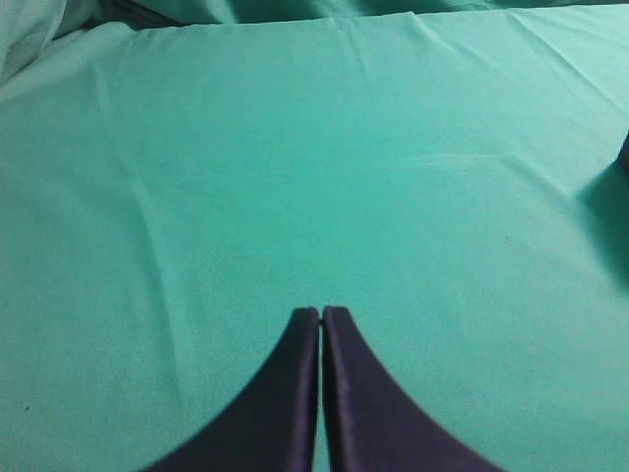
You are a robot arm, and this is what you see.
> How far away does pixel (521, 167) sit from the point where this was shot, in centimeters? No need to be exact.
About 37 centimeters
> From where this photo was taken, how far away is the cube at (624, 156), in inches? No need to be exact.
About 14 inches
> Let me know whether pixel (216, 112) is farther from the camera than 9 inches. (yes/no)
Yes
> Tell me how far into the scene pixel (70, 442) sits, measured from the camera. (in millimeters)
About 239 millimeters
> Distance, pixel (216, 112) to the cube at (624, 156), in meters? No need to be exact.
About 0.34 meters
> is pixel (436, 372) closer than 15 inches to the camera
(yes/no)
Yes
